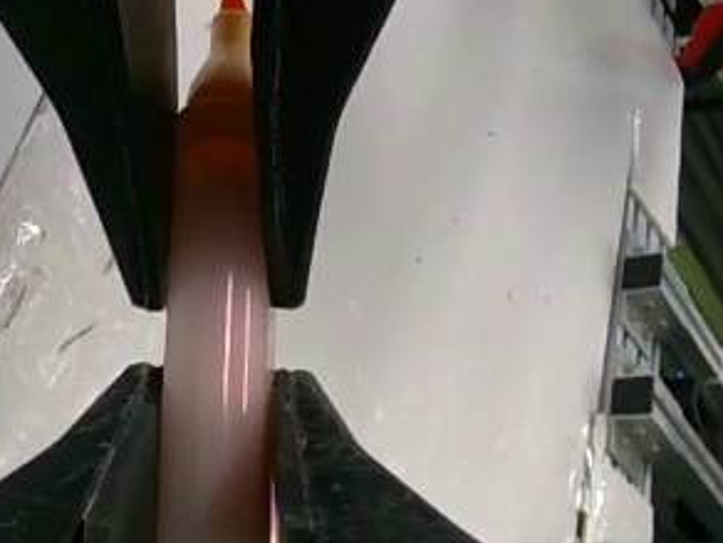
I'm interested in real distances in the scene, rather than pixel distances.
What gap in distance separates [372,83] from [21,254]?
0.259m

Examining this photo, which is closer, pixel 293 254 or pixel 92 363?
pixel 293 254

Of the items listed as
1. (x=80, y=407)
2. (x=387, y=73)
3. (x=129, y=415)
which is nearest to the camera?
(x=129, y=415)

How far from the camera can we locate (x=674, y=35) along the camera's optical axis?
40.56 inches

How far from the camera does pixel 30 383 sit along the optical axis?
310 mm

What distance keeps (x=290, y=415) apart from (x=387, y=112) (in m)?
0.430

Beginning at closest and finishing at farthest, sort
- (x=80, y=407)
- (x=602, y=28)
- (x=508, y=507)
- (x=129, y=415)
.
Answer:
(x=129, y=415) < (x=80, y=407) < (x=508, y=507) < (x=602, y=28)

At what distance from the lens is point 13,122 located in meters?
0.319

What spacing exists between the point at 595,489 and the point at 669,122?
1.426 ft

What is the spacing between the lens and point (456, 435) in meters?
0.548

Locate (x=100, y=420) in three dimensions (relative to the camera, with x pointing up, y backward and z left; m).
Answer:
(-0.018, -0.113, 0.031)

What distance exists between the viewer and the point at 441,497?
1.726 feet

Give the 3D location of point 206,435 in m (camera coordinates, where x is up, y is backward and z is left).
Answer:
(-0.019, -0.110, 0.018)

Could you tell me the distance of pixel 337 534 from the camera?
8.3 cm

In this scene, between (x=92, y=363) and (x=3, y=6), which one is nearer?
(x=3, y=6)

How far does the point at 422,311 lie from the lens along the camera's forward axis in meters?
0.534

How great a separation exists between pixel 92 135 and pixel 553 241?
615mm

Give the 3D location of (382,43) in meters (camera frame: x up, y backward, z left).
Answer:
(0.125, -0.538, -0.011)

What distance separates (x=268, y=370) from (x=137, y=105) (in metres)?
0.042

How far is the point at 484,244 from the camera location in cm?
60.8

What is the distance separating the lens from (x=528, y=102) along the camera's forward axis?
700 mm

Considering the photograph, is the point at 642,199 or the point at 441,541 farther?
the point at 642,199

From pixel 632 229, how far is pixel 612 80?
0.133 meters
